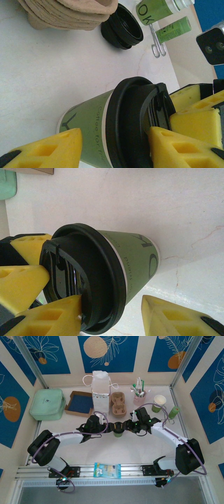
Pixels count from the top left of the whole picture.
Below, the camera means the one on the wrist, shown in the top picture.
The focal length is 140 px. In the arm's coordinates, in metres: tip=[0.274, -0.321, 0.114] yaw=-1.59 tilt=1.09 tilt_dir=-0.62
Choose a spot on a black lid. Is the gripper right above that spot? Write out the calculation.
Black lid: at (129, 122)
Spot straight below the gripper: (114, 135)
Offset right in the picture ≈ 0.001 m
Offset up in the picture ≈ 0.007 m
Picture right, in the arm's axes = (cos(yaw), sin(yaw)) = (cos(-1.59), sin(-1.59)) = (-0.019, -1.000)
Picture up, in the arm's axes = (-sin(yaw), cos(yaw)) = (1.000, -0.019)
Move = offset right × picture right + offset up × picture up = 0.001 × (-0.019, -1.000) + 0.007 × (1.000, -0.019) = (0.007, -0.001) m
Target = tip + move = (0.274, -0.321) + (0.007, -0.001) = (0.281, -0.322) m
Distance to move = √(0.007² + (-0.001)²) = 0.007 m
Lined up (within 0.02 m)? 0.007 < 0.02, so yes
